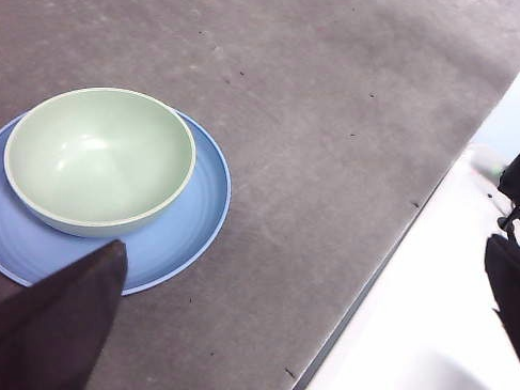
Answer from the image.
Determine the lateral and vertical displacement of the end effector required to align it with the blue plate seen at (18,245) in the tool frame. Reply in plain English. The alignment correction needed for the blue plate seen at (18,245) in the gripper's own frame is 8.7 in left and 5.4 in down.
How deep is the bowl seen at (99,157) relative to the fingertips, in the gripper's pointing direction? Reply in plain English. Along the tool axis, the bowl seen at (99,157) sits beyond the tool tip by 12.0 in.
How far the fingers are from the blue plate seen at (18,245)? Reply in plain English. The separation between the fingertips and the blue plate seen at (18,245) measures 13.2 in.
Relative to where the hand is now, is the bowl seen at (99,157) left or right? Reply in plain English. To reach the bowl seen at (99,157), the hand has to go left.
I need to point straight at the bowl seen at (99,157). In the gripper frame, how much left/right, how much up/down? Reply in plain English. Aligning the claw with the bowl seen at (99,157) in the gripper frame takes 7.6 in left and 4.1 in down.
